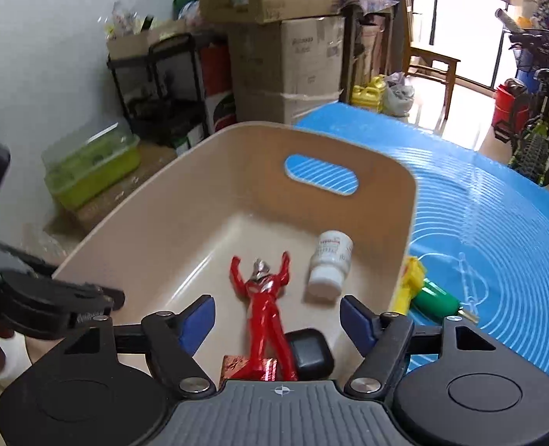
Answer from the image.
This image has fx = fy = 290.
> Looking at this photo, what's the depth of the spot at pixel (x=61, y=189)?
67.3 cm
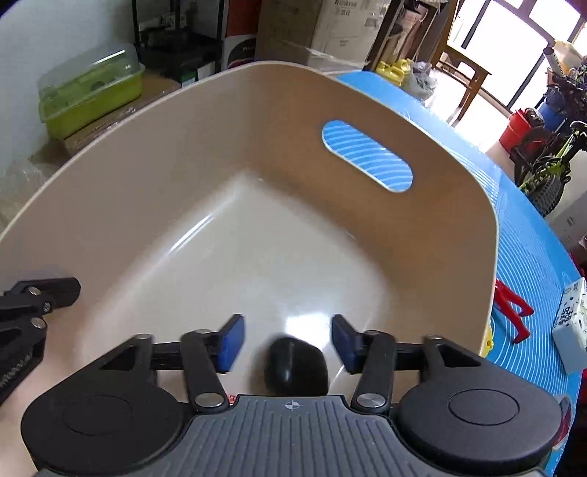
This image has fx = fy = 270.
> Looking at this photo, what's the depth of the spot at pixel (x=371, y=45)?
78.5 cm
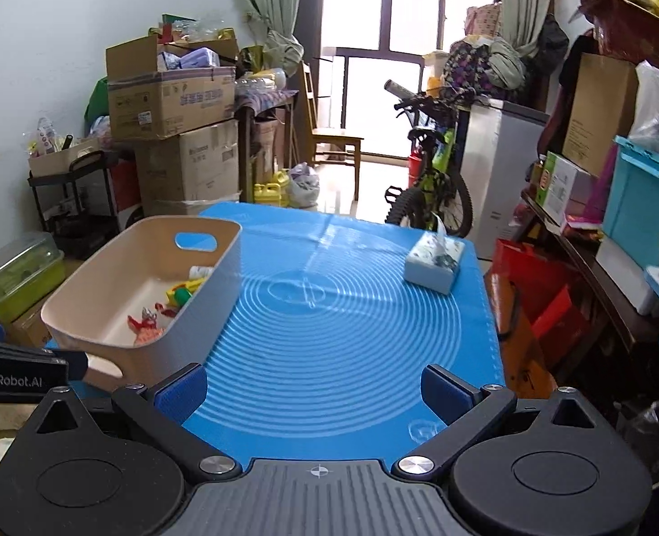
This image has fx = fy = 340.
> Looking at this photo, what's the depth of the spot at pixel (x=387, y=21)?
243.2 cm
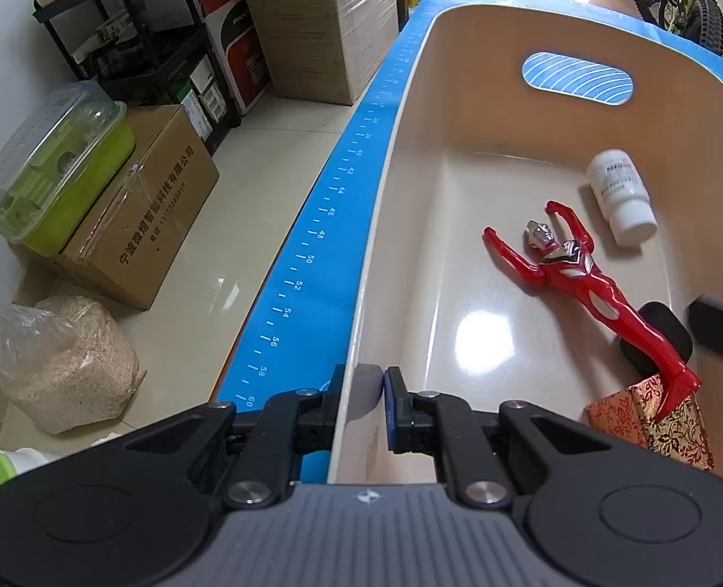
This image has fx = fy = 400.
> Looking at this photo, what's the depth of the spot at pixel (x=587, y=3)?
38.8 cm
